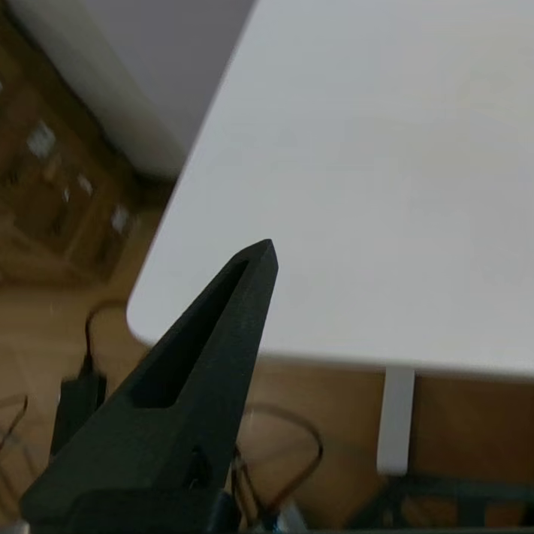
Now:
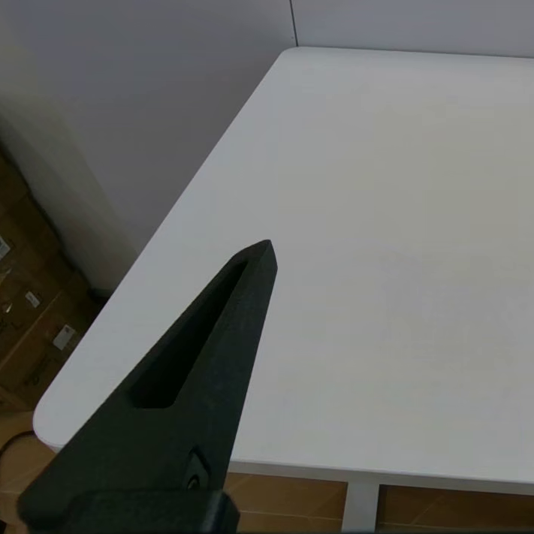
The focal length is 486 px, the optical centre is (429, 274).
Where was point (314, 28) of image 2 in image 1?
out of view
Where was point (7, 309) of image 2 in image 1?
[66, 195]
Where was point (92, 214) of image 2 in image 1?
[124, 98]
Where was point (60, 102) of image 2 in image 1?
out of view
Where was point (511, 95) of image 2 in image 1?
out of view
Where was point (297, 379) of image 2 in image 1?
[341, 283]
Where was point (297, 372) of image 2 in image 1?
[340, 277]
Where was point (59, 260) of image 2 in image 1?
[101, 145]
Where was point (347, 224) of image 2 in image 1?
[378, 126]
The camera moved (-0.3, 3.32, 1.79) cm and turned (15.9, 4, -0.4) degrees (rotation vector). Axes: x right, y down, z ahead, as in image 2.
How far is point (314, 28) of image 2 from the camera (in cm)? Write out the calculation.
In image 1: out of view, so can't triangulate
Depth by eye: about 66.9 cm
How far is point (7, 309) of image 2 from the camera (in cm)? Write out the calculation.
In image 1: (66, 195)
Lens distortion: too large to triangulate
Depth by eye: about 92.3 cm
